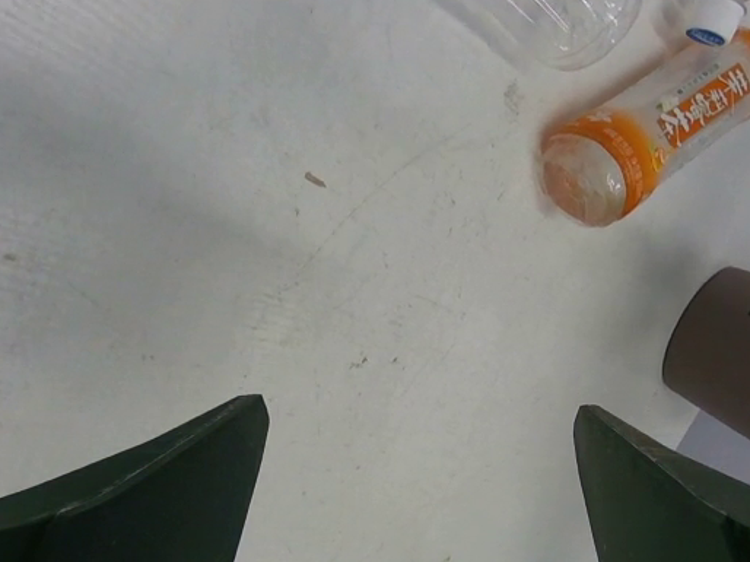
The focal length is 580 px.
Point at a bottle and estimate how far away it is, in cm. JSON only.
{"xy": [607, 158], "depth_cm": 31.8}
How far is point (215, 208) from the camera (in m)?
0.242
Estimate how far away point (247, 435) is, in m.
0.137
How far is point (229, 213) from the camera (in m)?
0.248
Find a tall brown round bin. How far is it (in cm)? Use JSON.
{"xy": [747, 326], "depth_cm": 56.8}
